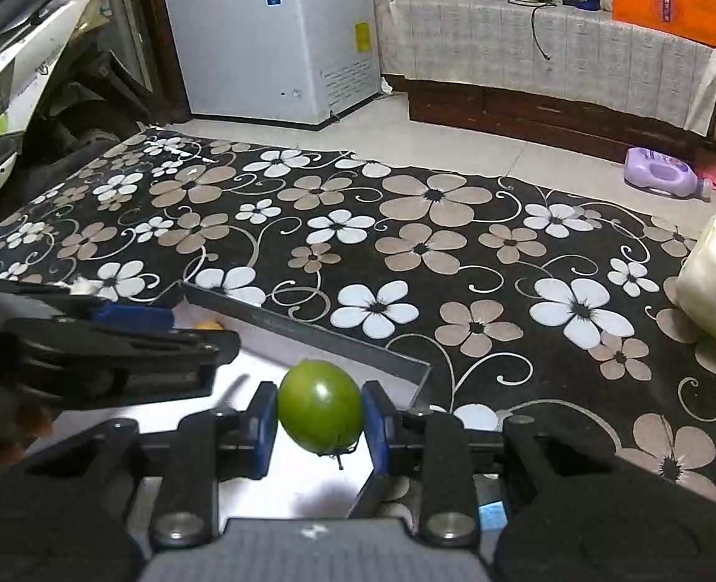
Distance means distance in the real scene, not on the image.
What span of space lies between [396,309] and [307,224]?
0.138m

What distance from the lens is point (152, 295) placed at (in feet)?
1.132

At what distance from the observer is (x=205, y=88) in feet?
6.445

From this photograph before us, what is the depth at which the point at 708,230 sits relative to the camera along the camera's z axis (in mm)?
241

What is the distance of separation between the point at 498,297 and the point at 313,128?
1.703 meters

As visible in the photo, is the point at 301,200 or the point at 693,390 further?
the point at 301,200

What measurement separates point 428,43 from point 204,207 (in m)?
1.454

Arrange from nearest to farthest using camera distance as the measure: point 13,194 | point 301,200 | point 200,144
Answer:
point 301,200 < point 200,144 < point 13,194

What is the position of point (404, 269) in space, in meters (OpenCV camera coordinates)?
(0.035, -0.016, 0.346)

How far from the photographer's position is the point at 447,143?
5.341 feet

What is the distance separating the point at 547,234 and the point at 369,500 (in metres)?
0.275

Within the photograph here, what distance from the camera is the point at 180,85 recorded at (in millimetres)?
2023

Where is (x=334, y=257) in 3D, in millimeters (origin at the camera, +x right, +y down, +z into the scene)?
(-19, -27, 365)

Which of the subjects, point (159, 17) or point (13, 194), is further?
point (159, 17)

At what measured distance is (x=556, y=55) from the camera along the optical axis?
1.322m

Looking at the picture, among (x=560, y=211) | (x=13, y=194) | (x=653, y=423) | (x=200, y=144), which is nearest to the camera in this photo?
(x=653, y=423)

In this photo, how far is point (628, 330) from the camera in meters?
0.274

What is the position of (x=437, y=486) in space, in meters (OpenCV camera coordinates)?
(0.013, 0.032, 0.070)

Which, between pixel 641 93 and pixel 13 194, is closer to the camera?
pixel 13 194

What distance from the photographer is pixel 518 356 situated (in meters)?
0.269

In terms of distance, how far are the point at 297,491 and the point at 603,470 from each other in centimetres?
17.3

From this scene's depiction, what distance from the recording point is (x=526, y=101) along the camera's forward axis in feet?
4.909

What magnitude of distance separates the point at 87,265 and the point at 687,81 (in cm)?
164.7
